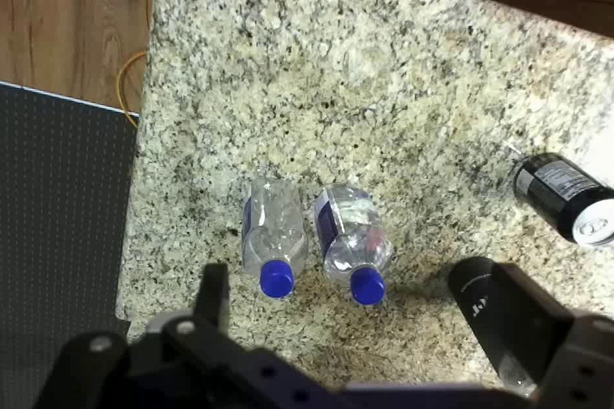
1. To pick up the blue cap at 276,272, how wide is it across?
about 3.0cm
